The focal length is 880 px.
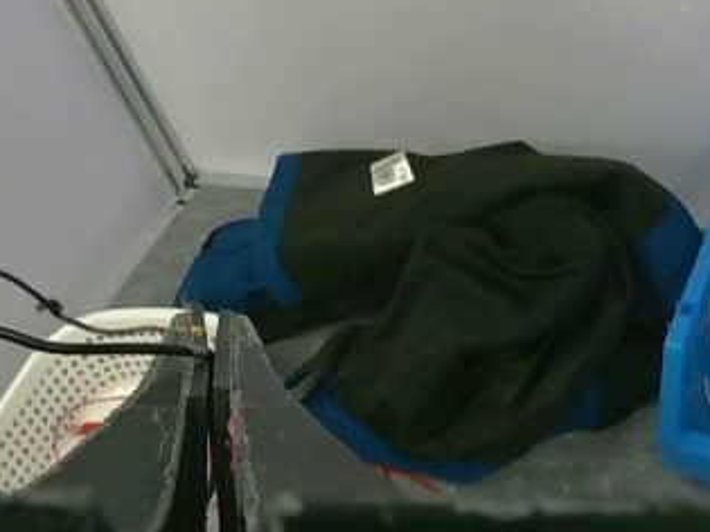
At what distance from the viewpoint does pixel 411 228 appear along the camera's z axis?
2.276 ft

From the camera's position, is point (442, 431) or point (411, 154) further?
point (411, 154)

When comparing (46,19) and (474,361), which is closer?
(474,361)

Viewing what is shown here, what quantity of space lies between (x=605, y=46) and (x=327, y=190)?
274 mm

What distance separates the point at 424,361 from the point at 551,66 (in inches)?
11.80

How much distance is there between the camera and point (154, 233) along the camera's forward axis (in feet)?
3.48

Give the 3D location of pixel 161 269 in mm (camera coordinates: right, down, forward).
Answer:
(-219, 4, 977)

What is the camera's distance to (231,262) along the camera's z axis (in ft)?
2.59

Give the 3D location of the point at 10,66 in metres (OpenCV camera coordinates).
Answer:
(-0.366, -0.212, 0.886)

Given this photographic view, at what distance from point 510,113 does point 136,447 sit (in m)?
0.76

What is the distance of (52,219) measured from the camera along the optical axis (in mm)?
968

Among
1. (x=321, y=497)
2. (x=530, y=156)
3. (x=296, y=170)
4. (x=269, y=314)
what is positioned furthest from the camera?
(x=296, y=170)

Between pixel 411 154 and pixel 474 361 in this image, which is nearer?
pixel 474 361

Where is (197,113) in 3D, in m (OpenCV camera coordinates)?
(-0.186, -0.180, 1.020)

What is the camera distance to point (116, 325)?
808 millimetres

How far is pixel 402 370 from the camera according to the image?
612 mm

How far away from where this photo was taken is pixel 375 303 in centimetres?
75.7

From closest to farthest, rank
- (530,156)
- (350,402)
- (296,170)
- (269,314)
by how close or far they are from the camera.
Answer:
1. (350,402)
2. (530,156)
3. (269,314)
4. (296,170)

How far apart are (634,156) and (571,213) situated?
6.93 inches

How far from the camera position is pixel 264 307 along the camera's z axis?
79.7 cm

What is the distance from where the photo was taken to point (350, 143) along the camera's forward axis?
93.7cm

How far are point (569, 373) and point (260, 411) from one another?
0.54m

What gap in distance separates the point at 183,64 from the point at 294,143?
0.15m
